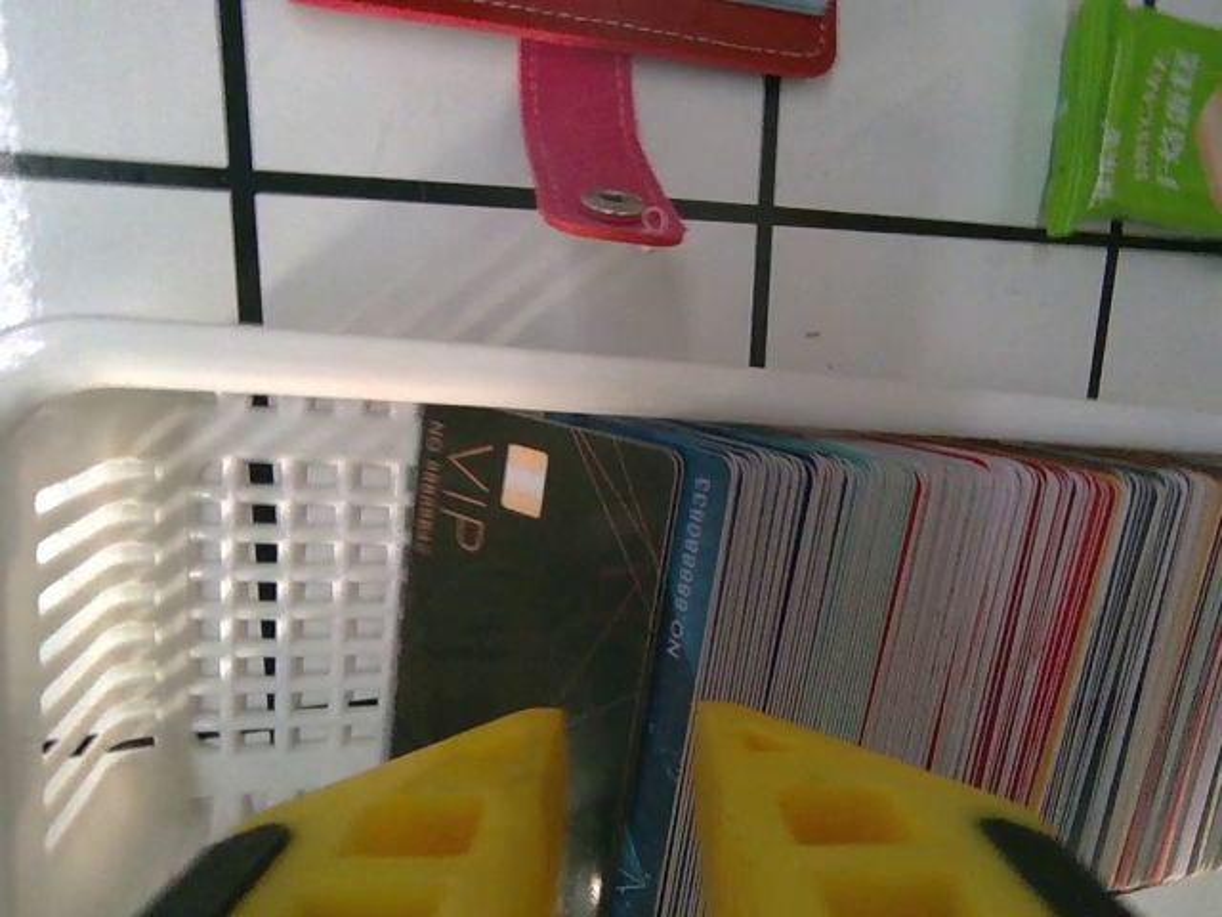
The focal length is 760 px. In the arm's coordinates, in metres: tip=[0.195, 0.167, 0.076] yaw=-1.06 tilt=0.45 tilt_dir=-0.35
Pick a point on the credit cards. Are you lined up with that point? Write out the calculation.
Credit cards: pixel (917, 633)
Going straight down, the gripper lands at: (573, 670)
Offset right in the image ≈ 0.051 m
Offset up in the image ≈ 0.003 m
Image right, in the arm's axes = (cos(yaw), sin(yaw)) = (cos(-1.06), sin(-1.06)) = (0.489, -0.872)
Image up, in the arm's axes = (-sin(yaw), cos(yaw)) = (0.872, 0.489)
Move = offset right × image right + offset up × image up = 0.051 × (0.489, -0.872) + 0.003 × (0.872, 0.489) = (0.028, -0.043) m
Goal = tip + move = (0.195, 0.167) + (0.028, -0.043) = (0.223, 0.124) m
Length of the move = √(0.028² + (-0.043)²) = 0.051 m
Lined up (within 0.02 m)? 0.051 ≥ 0.02, so no
